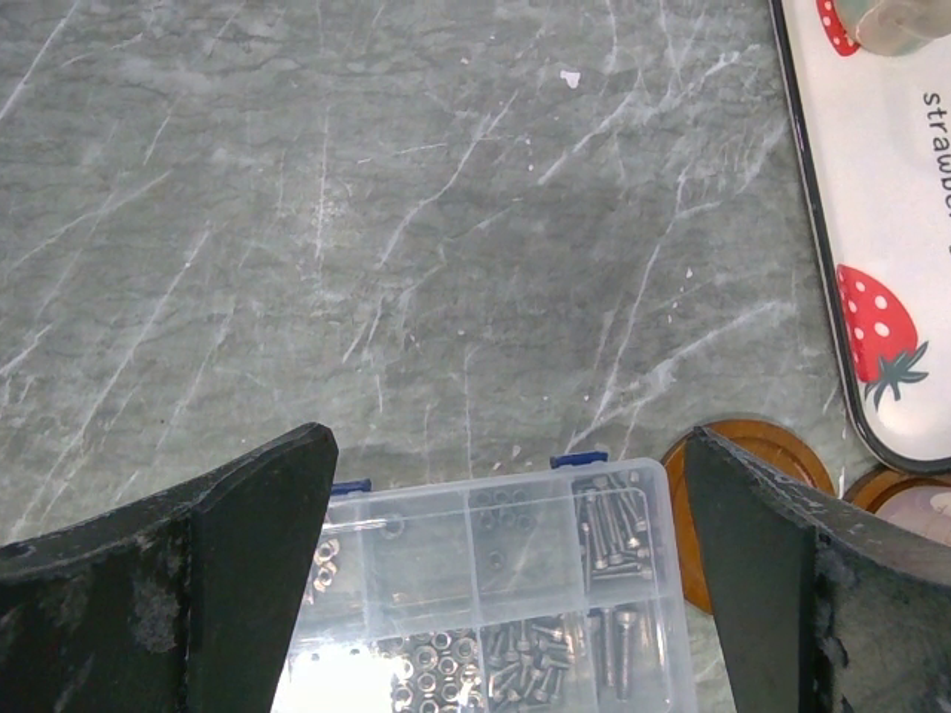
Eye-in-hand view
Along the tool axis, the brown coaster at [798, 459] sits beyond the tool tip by 11 centimetres.
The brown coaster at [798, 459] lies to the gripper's right.
